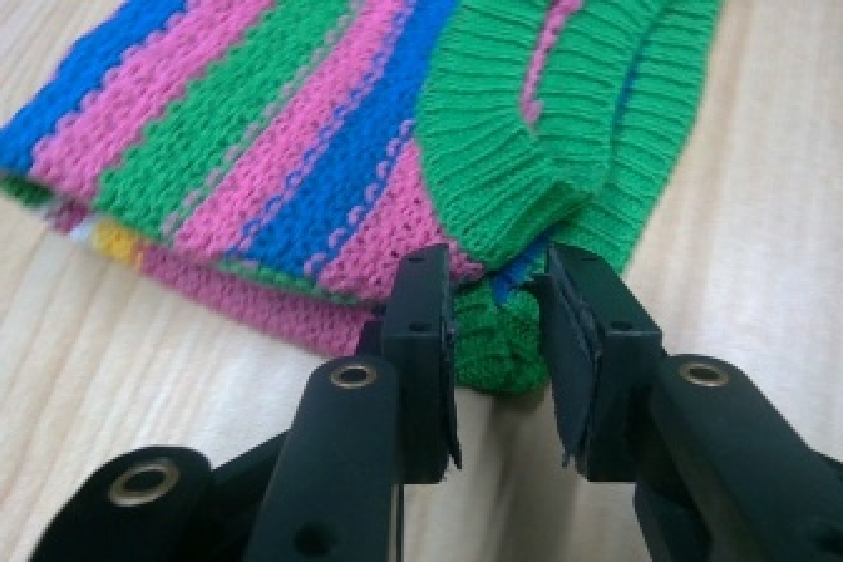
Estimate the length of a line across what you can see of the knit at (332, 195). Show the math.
Real size ≈ 14.9 cm
Opposite edges: (16, 195), (656, 195)
Size in pixels = 656 - 16 = 640 px
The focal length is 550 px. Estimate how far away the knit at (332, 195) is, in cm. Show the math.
Depth = focal length · real size / size in pixels = 550 · 14.9 / 640 = 12.8 cm
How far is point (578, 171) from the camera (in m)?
0.110
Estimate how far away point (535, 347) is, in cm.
9.7
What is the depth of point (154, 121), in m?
0.123
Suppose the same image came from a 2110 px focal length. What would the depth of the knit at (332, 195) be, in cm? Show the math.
Depth = focal length · real size / size in pixels = 2110 · 14.9 / 640 = 49.1 cm
